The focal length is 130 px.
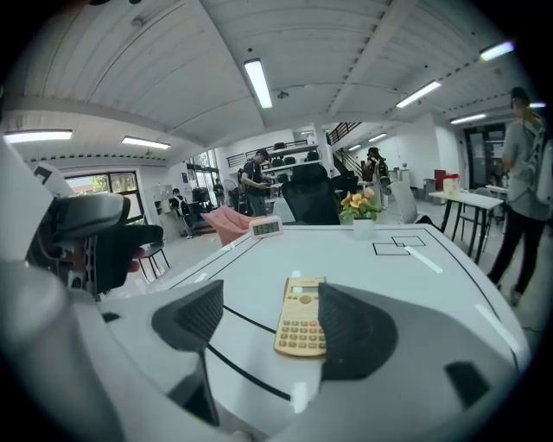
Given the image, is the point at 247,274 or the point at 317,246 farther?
the point at 317,246

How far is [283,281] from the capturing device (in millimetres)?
275

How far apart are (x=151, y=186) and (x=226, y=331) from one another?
4.890 metres

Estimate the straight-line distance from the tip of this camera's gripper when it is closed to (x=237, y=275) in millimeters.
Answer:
252

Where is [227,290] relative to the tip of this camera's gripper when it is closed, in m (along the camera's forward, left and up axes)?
(0.168, 0.092, -0.107)

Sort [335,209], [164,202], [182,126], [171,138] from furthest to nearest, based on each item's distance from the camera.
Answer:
[164,202]
[171,138]
[182,126]
[335,209]

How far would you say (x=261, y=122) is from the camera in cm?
285.2

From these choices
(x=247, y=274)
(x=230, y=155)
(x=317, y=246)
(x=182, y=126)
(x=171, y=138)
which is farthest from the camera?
(x=230, y=155)

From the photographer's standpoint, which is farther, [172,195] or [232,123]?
[172,195]

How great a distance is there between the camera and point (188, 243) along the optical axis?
10.995ft

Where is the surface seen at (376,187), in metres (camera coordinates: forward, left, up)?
(2.759, -2.708, 0.860)

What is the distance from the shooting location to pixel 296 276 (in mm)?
282

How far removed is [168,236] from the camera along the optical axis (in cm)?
373.0

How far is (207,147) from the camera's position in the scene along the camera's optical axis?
3.535 meters

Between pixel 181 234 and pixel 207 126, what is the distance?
363.0 centimetres

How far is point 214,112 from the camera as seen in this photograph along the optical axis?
2142mm

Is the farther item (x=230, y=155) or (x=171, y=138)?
(x=230, y=155)

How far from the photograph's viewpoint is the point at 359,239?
36.3cm

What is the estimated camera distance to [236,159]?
447.2 centimetres

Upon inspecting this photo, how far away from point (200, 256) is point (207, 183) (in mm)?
3247

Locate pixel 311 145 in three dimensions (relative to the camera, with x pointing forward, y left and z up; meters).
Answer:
(2.974, -1.044, 1.932)

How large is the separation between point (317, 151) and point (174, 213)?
4.969 m

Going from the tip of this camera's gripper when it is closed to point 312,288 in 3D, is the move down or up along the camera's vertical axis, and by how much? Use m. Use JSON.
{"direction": "down", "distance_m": 0.070}

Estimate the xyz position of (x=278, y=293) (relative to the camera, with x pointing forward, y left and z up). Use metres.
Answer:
(0.243, -0.017, -0.146)

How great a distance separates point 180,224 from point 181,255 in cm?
200.1

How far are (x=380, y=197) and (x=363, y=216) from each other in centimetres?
356.8

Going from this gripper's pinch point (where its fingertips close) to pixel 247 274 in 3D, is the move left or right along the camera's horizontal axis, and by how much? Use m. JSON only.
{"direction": "left", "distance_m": 0.053}
